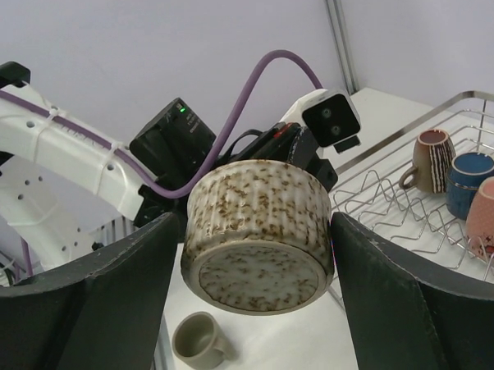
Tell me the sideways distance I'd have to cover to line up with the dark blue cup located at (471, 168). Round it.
27cm right.
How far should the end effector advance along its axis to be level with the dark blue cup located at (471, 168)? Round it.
19cm.
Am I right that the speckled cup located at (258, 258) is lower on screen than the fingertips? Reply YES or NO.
YES.
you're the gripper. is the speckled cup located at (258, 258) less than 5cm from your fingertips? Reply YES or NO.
YES.
